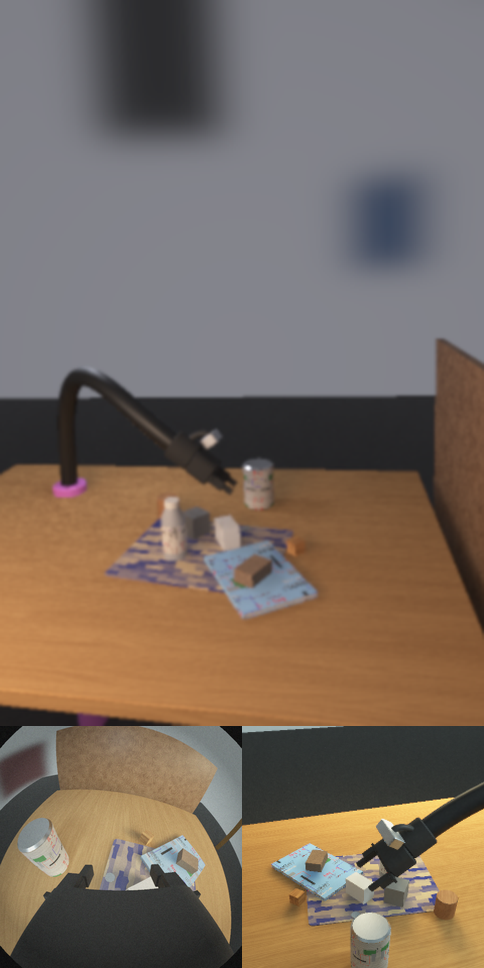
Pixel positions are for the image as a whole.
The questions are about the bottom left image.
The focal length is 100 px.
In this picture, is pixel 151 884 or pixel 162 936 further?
pixel 151 884

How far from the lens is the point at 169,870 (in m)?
0.218

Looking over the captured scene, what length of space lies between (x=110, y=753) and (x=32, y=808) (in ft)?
7.390

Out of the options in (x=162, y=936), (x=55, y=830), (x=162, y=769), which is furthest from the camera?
(x=162, y=769)

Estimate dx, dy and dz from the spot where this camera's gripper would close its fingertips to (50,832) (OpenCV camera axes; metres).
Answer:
(-0.105, -0.047, 0.010)

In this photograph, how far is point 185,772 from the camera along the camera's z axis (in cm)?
33.0

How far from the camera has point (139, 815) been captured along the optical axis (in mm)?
347

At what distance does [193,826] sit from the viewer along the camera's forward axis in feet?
1.291

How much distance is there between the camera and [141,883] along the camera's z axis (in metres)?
0.154

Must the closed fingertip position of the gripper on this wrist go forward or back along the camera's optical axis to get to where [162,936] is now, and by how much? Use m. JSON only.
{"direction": "back", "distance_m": 0.088}

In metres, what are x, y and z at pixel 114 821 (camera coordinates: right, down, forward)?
(-0.020, -0.081, 0.305)

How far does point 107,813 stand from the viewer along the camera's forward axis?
1.070ft

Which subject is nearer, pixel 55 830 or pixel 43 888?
pixel 43 888

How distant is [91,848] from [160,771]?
500mm

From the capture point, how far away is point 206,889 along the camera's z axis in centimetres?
20.6

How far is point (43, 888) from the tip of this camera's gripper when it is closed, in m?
0.193

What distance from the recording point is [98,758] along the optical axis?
328 millimetres

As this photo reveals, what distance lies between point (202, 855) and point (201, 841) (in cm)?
9.4

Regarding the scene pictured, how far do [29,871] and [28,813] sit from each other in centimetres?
217.5

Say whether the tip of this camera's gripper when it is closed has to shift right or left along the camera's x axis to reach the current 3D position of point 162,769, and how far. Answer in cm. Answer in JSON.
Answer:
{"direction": "right", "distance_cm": 21.3}

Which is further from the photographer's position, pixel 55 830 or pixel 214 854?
pixel 214 854

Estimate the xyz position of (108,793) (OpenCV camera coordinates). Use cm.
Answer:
(-6.3, -26.7, 42.9)

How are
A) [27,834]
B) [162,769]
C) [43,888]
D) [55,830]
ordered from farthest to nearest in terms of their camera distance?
1. [162,769]
2. [55,830]
3. [43,888]
4. [27,834]

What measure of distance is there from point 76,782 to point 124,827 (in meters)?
0.435

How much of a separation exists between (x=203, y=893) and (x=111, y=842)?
322 millimetres

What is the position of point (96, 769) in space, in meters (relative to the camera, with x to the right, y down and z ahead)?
(-0.129, -0.404, 0.380)

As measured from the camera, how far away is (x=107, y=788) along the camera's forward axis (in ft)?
1.563
